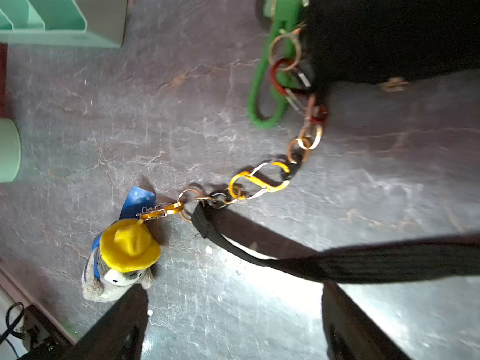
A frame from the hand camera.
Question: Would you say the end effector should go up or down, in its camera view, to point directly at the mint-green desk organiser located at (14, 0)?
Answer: Up

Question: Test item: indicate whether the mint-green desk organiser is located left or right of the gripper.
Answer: Left

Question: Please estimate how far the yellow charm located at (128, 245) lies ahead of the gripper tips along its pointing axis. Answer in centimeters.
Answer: About 10.2 centimetres

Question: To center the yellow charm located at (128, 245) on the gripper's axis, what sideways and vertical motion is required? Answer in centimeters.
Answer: 9.7 centimetres left, 7.5 centimetres down

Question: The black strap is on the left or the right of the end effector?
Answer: Right

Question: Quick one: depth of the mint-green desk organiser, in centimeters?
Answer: About 30.3 centimetres

